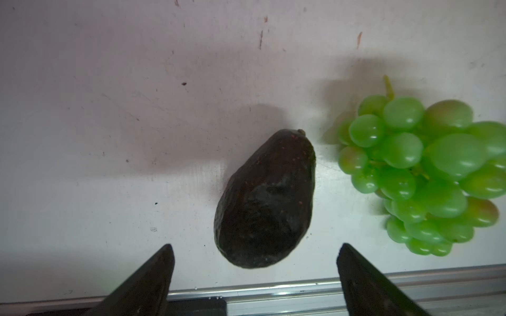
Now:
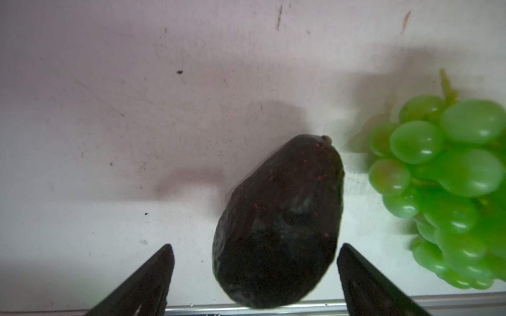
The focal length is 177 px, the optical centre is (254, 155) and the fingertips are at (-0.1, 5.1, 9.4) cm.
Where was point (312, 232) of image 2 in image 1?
[289, 200]
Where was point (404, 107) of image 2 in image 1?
[360, 104]
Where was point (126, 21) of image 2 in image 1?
[142, 46]
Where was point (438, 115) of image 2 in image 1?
[381, 109]
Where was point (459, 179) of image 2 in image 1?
[396, 156]
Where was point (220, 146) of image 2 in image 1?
[218, 143]
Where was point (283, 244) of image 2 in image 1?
[267, 209]
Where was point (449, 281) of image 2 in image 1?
[415, 250]
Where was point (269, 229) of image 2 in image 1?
[256, 198]
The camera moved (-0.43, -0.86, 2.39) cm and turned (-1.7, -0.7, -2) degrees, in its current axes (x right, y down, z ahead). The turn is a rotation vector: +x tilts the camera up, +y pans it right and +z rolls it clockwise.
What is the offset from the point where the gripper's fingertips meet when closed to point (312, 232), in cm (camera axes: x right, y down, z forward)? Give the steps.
Match in image 1: (289, 200)
Lens distortion: small
Without the rotation = (289, 200) rotated by (1.7, 0.7, 2) degrees = (289, 196)
Disparity in y = 196 - 232 = -36 px
Pixels from centre = 196 - 155 = 41 px
Depth = (focal length * move down - pixels from centre * move ahead) / disparity = (177 * (-0.86) - 41 * 2.39) / (-36) = (-152.22 - 97.99) / (-36) = -250.21 / (-36) = 7.0 cm
Right of the camera: about 2.3 cm
Down from the camera: about 2.8 cm
From the fingertips = (right, down, depth) - fingertips = (2.3, 2.8, 7.0) - (-0.1, 5.1, 9.4) = (2.4, -2.3, -2.4) cm
Would the fingertips close on that exact spot? no
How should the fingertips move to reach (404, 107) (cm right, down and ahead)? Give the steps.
Match in image 1: (360, 104)
Lens distortion: small
Without the rotation = (360, 104) rotated by (1.7, 0.7, 2) degrees = (366, 102)
Disparity in x = 366 - 404 = -38 px
Pixels from centre = 366 - 254 = 112 px
Depth = (focal length * move right - pixels from centre * move ahead) / disparity = (177 * (-0.43) - 112 * 2.39) / (-38) = (-76.11 - 267.68) / (-38) = -343.79 / (-38) = 9.0 cm
Right of the camera: about 7.7 cm
Down from the camera: about -2.3 cm
From the fingertips = (right, down, depth) - fingertips = (7.7, -2.3, 9.0) - (-0.1, 5.1, 9.4) = (7.8, -7.4, -0.4) cm
Would the fingertips close on that exact spot? no
